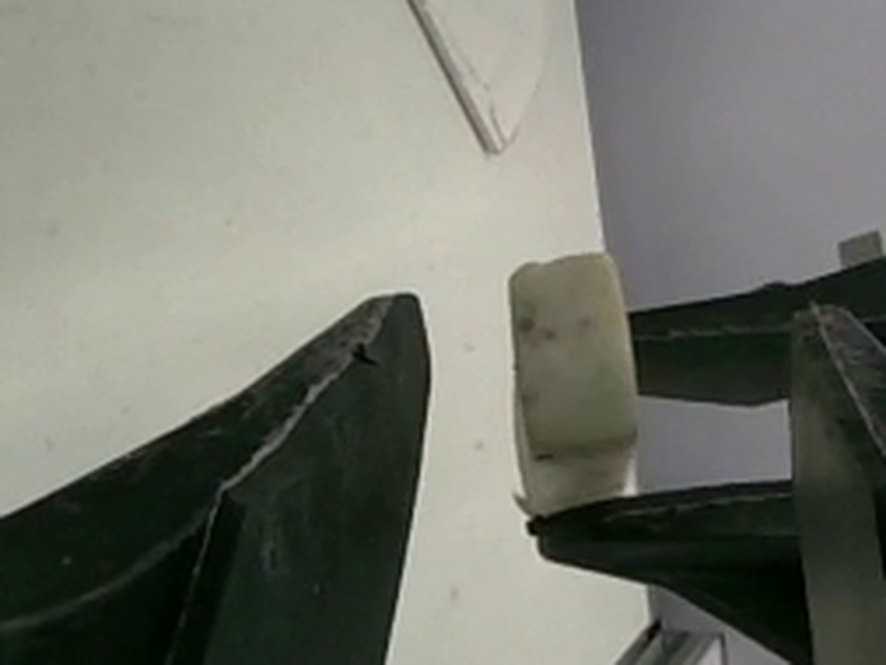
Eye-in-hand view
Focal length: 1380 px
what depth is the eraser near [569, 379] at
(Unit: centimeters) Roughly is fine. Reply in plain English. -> The eraser near [569, 379] lies at roughly 17 cm from the camera.
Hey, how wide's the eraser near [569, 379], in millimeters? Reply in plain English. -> A gripper closing on the eraser near [569, 379] needs an opening of about 15 mm.
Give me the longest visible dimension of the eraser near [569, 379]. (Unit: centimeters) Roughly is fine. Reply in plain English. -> End to end, the eraser near [569, 379] spans about 3 cm.
